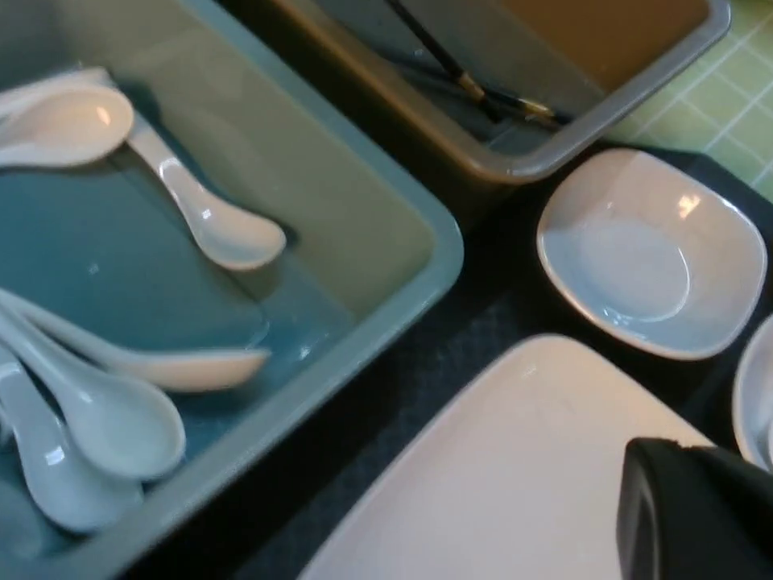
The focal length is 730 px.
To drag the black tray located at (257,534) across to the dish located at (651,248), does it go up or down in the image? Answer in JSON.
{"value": "up"}
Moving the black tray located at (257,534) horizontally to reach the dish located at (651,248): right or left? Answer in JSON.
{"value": "right"}
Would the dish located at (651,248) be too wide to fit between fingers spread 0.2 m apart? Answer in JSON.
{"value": false}
